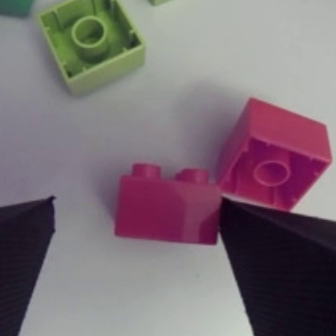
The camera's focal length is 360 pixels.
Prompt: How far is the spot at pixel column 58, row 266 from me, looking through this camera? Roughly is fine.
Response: Somewhere near 134 millimetres.

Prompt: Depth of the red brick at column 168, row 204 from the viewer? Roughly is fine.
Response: 110 millimetres from the camera.

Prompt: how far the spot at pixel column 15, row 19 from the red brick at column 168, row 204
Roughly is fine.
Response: About 108 millimetres, straight-line.

